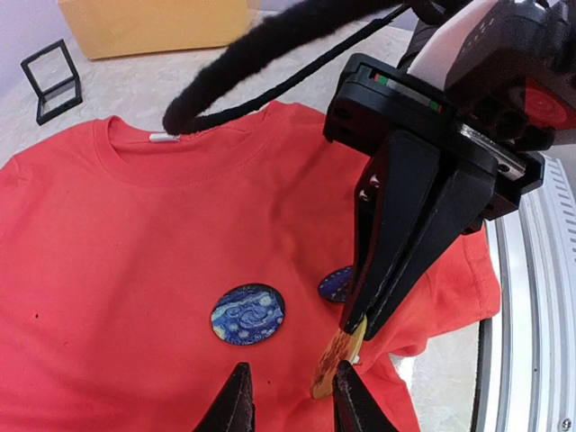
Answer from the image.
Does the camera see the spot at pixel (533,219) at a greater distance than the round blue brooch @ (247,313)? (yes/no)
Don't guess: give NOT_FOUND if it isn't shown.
yes
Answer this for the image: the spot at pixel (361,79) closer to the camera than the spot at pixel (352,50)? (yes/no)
yes
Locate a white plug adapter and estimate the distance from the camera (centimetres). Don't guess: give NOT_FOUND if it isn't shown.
NOT_FOUND
